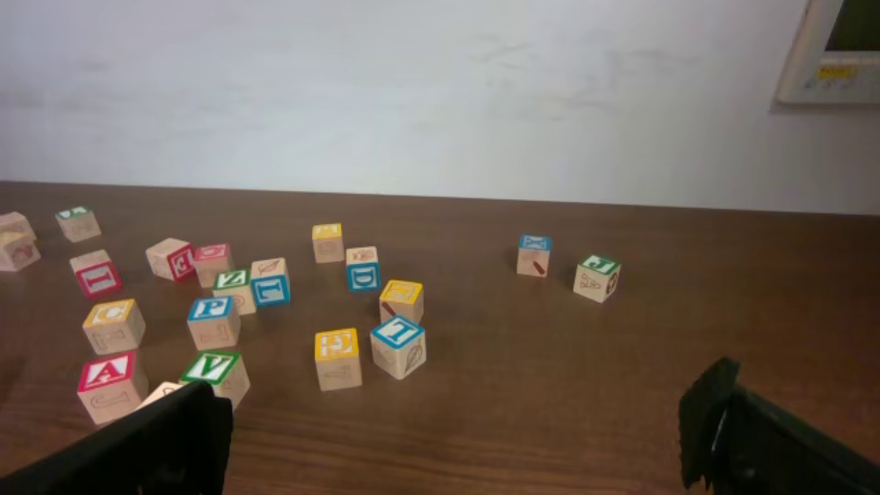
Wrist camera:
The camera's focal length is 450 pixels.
Along the approach axis, how far is the yellow block at (337, 341) ahead of the jaws in m? Use a full sentence. Answer: Measured along the approach axis, the fingertips are short of the yellow block at (337, 341) by 0.200 m.
Lateral offset, tool tip to the yellow block at (337, 341) in m? Use a full sentence. Answer: The sideways correction needed to align the end effector with the yellow block at (337, 341) is 0.075 m to the left.
